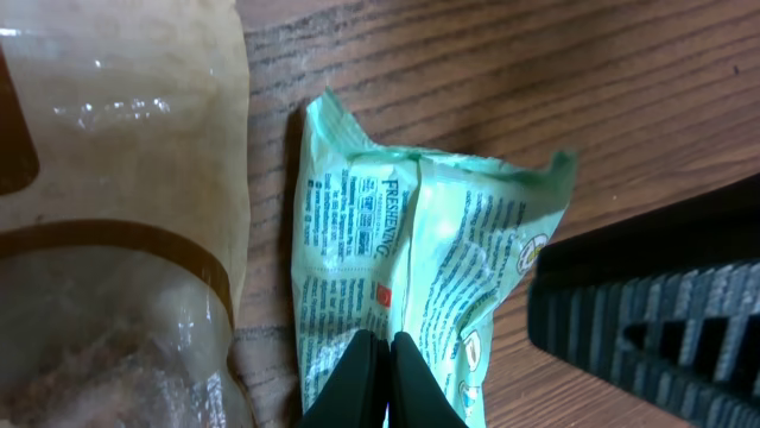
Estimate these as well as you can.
- Compared with the tan Pantree pouch at (x=125, y=214), which side edge of the frame is the teal packet at (x=425, y=224) closer to, left or right? Answer in JSON.
- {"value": "right"}
- Suppose a hand presses on the camera-view left side of the tan Pantree pouch at (x=125, y=214) and shoves it sideways; will the tan Pantree pouch at (x=125, y=214) go toward the gripper or away from the gripper? Answer in JSON.
- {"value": "toward the gripper"}
